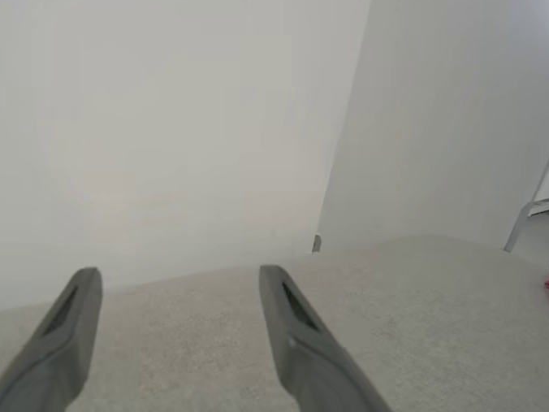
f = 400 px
Tell me which of the point at (219, 344) and the point at (226, 12) is more distant from the lens.
point at (226, 12)
Give the depth of the point at (440, 364) relative to the camera. (Unit: centimeters) Leave out the unit.
29.6
Seen from the camera, which is farther off, the point at (144, 262) or the point at (33, 280)?
point at (144, 262)
Camera distance of the point at (59, 221)? (Unit: centimeters) Leave out the unit.
40.6
